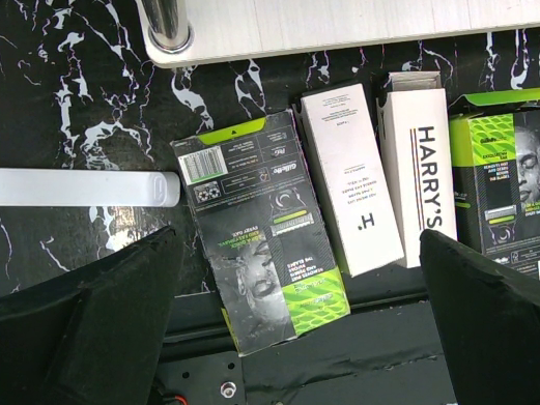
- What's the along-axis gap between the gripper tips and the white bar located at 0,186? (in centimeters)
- The along-axis distance from the fingertips to the white bar located at 0,186 works out to 11.3 centimeters.
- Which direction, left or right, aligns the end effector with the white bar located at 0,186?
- With the gripper as reference, the white bar located at 0,186 sits to the left.
